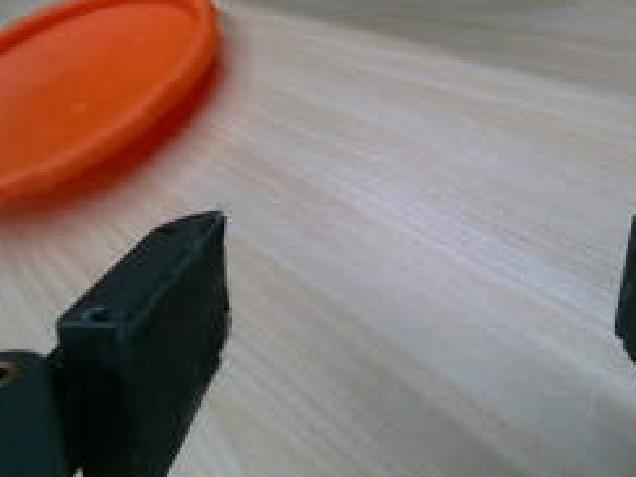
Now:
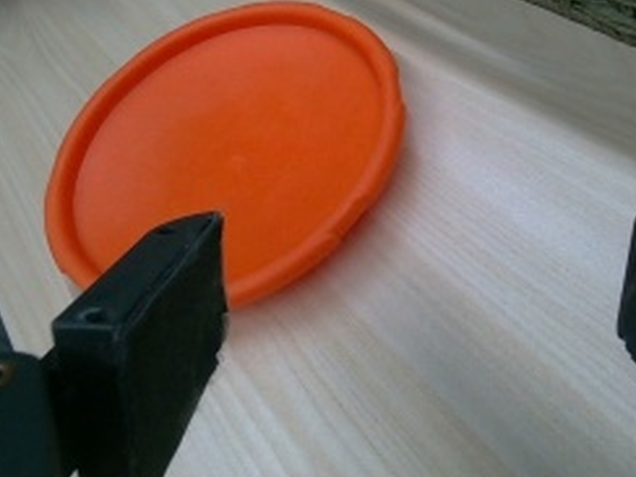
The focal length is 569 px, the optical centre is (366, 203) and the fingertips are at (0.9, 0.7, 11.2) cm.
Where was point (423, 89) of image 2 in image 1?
[241, 29]
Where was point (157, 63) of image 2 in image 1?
[10, 45]
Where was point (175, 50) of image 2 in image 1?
[28, 33]
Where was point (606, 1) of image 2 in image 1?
out of view
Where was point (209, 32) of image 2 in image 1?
[61, 16]
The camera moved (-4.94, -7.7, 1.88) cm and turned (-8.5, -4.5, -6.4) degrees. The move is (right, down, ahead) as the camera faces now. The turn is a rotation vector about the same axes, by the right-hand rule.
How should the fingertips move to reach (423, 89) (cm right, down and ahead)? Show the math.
Same point in image 1: (241, 29)
Lens distortion: small
With the camera's turn undone = (241, 29) rotated by (8.5, 4.5, 6.4) degrees = (307, -77)
Shift in y = -77 − 89 = -166 px
Pixels from centre = -77 − 203 = -280 px
Depth = (focal length × move down − pixels from centre × move ahead) / shift = (569 × (-7.7) − (-280) × 1.88) / (-166) = (-4381.3 − (-526.4)) / (-166) = -3854.9 / (-166) = 23.2 cm
Right of the camera = (x − centre x) × depth / focal length = (423 − 366) × 23.2 / 569 = 2.3 cm
Down from the camera = (y − centre y) × depth / focal length = (89 − 203) × 23.2 / 569 = -4.6 cm
Offset = (right, down, depth) − fingertips = (2.3, -4.6, 23.2) − (0.9, 0.7, 11.2) = (1.4, -5.3, 12.0) cm
Between the fingers? no
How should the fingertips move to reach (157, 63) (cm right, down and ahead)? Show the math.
Same point in image 1: (10, 45)
Lens distortion: small
With the camera's turn undone = (10, 45) rotated by (8.5, 4.5, 6.4) degrees = (75, -79)
Shift in y = -79 − 63 = -142 px
Pixels from centre = -79 − 203 = -282 px
Depth = (focal length × move down − pixels from centre × move ahead) / shift = (569 × (-7.7) − (-282) × 1.88) / (-142) = (-4381.3 − (-530.16)) / (-142) = -3851.14 / (-142) = 27.1 cm
Right of the camera = (x − centre x) × depth / focal length = (157 − 366) × 27.1 / 569 = -10.0 cm
Down from the camera = (y − centre y) × depth / focal length = (63 − 203) × 27.1 / 569 = -6.7 cm
Offset = (right, down, depth) − fingertips = (-10.0, -6.7, 27.1) − (0.9, 0.7, 11.2) = (-10.9, -7.4, 15.9) cm
Between the fingers? no
